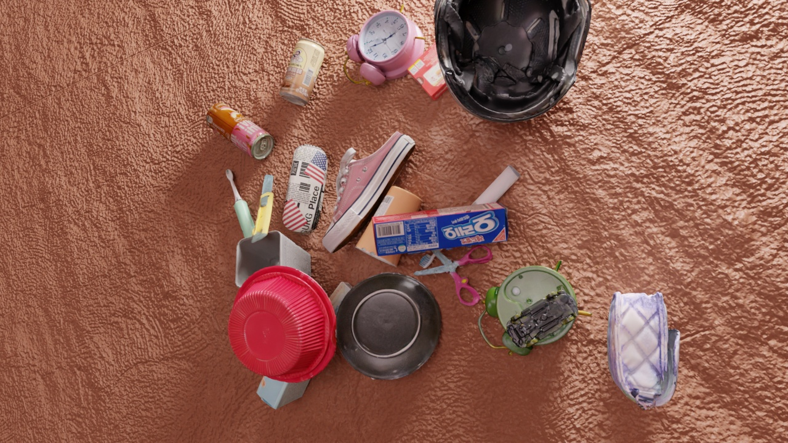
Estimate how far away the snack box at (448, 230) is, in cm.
88.3
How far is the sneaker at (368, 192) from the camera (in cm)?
97.2
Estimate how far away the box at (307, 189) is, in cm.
102.5
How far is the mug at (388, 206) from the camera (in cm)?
95.5
